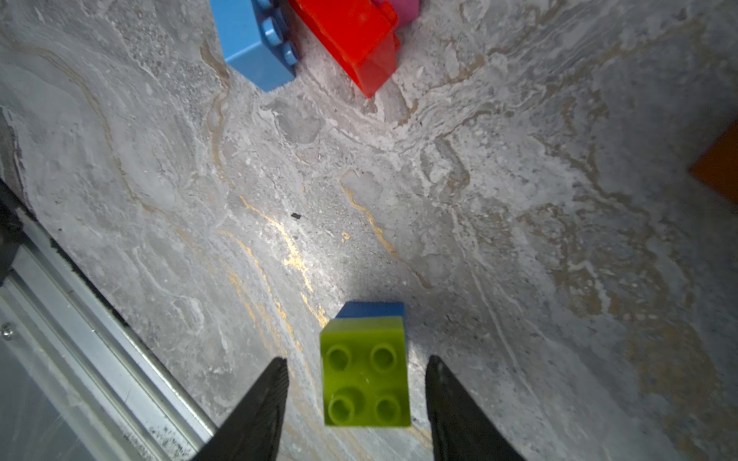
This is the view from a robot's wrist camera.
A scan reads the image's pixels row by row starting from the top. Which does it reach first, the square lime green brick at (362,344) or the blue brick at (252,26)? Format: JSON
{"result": "the blue brick"}
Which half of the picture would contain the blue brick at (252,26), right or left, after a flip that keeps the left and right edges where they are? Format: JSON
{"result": "left"}
